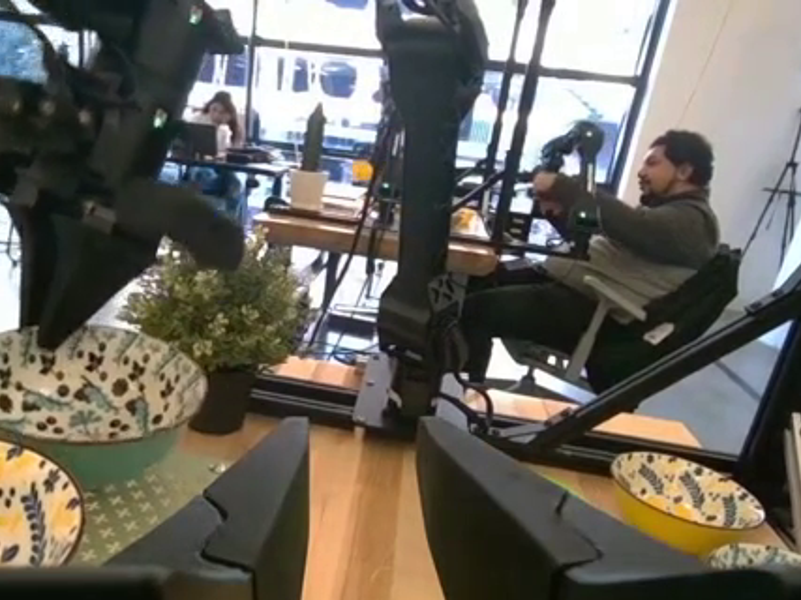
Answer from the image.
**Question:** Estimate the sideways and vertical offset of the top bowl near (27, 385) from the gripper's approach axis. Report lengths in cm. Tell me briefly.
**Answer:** Move 18.8 cm to the left and 9.8 cm down.

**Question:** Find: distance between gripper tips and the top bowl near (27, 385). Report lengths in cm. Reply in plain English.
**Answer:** Distance from the fingertips to the top bowl near (27, 385): 32.6 cm.

